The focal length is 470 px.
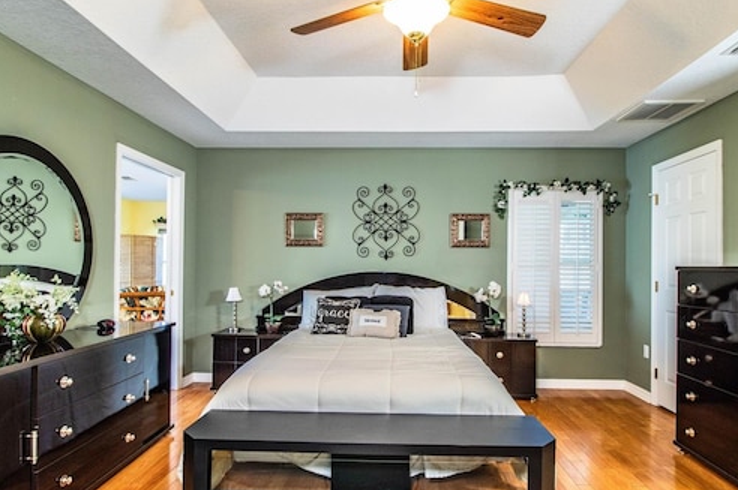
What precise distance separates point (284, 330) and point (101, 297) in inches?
67.9

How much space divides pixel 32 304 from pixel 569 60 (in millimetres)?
4094

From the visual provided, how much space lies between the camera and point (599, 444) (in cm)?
329

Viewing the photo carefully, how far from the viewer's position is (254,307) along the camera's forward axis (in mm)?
5117

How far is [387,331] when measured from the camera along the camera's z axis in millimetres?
3801

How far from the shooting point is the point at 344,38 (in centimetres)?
359

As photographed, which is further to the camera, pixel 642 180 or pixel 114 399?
pixel 642 180

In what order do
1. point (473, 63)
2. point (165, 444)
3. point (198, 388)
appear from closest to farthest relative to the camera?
point (165, 444), point (473, 63), point (198, 388)

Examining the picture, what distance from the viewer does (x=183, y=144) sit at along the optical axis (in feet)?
16.2

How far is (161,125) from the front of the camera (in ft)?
14.3

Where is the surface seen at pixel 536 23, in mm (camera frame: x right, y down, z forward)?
(847, -1117, 2437)

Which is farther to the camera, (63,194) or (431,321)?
(431,321)

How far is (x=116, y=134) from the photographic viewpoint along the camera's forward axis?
12.3 ft

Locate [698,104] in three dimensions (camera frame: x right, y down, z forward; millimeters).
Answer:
(2517, -1072, 3628)

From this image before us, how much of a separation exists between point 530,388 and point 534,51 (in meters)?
2.98

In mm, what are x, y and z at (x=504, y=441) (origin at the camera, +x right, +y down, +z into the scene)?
(611, 884, 2071)

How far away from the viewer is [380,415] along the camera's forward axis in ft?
7.88

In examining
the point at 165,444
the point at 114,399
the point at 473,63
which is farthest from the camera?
the point at 473,63

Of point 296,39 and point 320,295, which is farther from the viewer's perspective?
point 320,295

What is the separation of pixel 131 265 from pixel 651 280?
8.37 metres

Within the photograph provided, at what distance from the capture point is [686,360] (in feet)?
10.2

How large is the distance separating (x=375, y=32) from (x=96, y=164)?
87.9 inches

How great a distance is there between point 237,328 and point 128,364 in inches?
79.8
